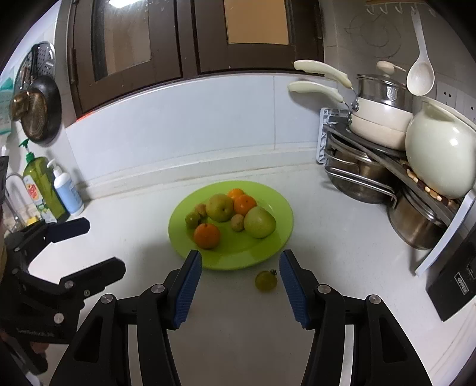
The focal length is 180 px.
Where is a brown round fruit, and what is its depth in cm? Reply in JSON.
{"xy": [207, 233], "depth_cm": 26.9}
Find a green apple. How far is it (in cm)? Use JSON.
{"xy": [260, 224], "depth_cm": 27.0}
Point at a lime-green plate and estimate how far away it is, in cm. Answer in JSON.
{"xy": [238, 251], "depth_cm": 27.5}
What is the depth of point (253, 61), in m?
0.371
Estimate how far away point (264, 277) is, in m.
0.220
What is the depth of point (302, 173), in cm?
45.8
